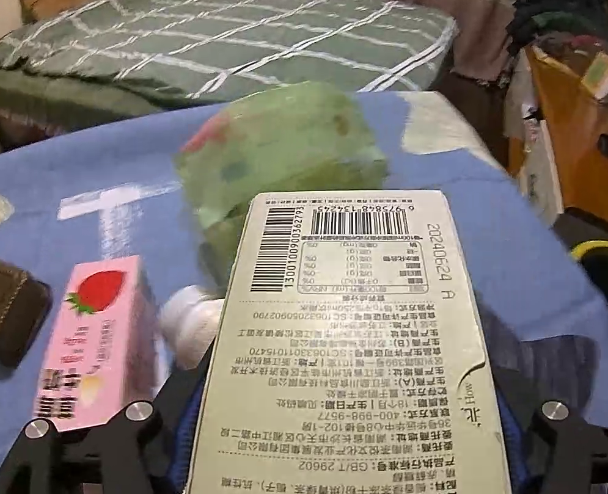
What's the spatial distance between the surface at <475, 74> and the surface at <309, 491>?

about 120.5 inches

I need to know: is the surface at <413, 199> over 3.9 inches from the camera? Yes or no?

yes

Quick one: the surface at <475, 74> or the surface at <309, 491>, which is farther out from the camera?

the surface at <475, 74>

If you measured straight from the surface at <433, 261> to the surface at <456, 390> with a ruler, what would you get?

about 1.6 inches

